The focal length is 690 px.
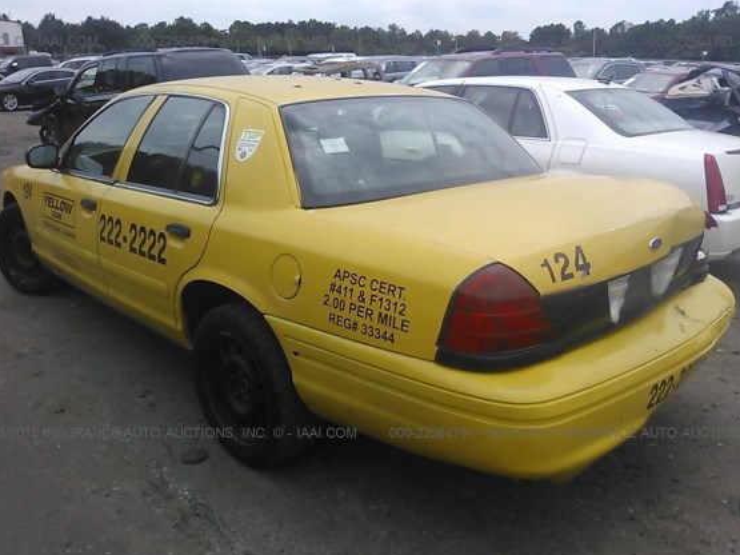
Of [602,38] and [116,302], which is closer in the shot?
[116,302]

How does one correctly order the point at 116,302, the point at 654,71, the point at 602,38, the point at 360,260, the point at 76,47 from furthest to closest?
the point at 76,47, the point at 602,38, the point at 654,71, the point at 116,302, the point at 360,260

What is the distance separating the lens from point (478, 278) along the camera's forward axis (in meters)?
2.08

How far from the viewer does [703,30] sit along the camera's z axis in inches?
1656

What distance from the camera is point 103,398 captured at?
3578 millimetres

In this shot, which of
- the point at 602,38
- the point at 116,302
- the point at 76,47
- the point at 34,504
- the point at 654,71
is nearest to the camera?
the point at 34,504

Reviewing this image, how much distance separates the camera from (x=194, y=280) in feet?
9.79

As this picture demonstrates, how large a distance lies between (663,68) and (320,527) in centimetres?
1176

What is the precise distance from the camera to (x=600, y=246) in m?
2.29

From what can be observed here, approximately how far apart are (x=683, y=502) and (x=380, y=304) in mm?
1485

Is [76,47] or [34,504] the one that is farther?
[76,47]

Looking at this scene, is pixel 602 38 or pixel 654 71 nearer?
pixel 654 71

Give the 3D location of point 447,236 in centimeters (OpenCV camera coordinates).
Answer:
(25, -13, 226)

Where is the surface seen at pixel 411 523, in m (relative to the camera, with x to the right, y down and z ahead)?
(0.16, 0.93, 2.60)

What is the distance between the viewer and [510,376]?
2.10 m

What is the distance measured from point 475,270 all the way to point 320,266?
0.58 m

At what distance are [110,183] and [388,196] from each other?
173 cm

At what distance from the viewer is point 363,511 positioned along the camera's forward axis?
2.67 m

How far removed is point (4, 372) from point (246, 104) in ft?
7.09

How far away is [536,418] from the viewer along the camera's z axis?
80.0 inches

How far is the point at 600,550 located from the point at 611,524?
0.51 ft

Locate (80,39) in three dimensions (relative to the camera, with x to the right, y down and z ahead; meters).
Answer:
(-21.46, -17.66, 51.34)

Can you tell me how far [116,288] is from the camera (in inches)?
144
